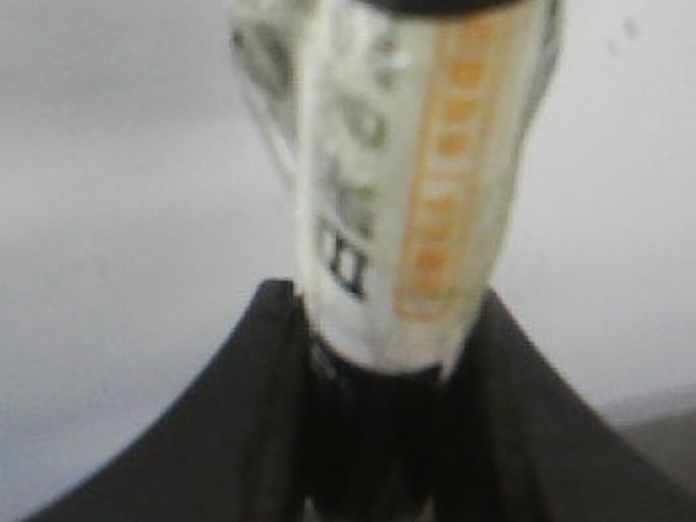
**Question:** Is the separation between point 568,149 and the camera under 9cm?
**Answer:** No.

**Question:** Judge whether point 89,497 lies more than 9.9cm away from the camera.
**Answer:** No.

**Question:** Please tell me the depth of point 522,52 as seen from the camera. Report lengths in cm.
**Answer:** 6.5cm from the camera.

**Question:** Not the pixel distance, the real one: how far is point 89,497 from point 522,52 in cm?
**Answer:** Approximately 4.6cm.

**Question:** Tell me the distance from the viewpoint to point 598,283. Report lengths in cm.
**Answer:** Looks like 25.1cm.

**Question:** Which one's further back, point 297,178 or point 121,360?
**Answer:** Probably point 121,360.

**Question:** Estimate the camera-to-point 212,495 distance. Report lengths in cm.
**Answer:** It's 7.7cm away.

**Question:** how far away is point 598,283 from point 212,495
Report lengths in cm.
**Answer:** About 19.0cm.

